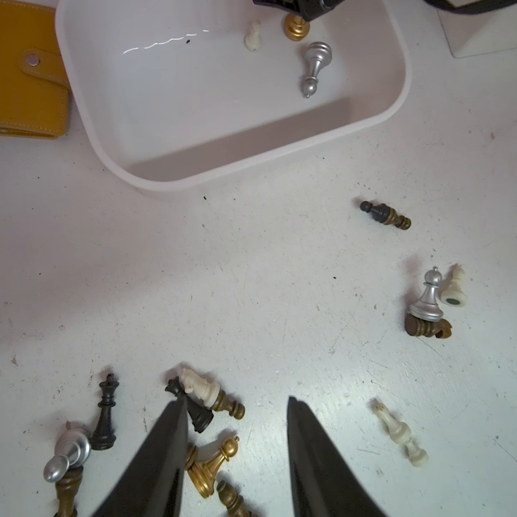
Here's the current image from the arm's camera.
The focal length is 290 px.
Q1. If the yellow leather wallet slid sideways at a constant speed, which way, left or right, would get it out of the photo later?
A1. right

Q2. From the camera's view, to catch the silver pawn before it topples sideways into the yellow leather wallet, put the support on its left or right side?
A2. left

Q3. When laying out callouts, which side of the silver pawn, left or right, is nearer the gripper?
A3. left

